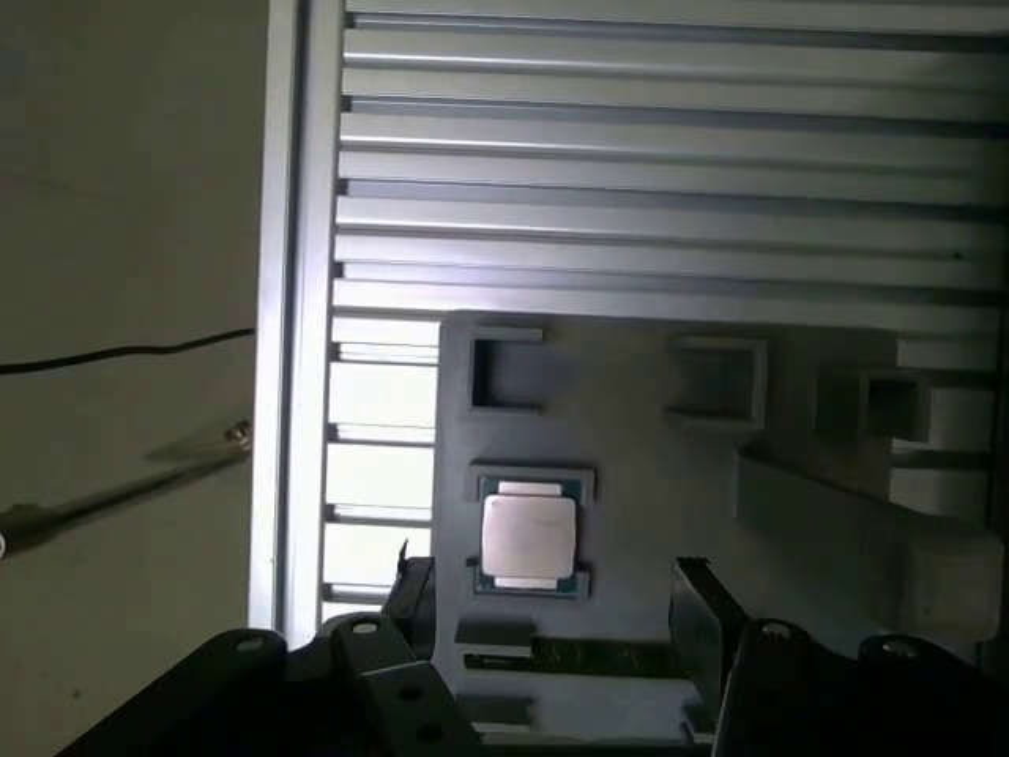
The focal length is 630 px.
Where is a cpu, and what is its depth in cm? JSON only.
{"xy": [528, 533], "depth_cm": 28.3}
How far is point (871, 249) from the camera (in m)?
0.296
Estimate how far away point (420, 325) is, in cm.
30.1
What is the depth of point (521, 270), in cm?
30.0
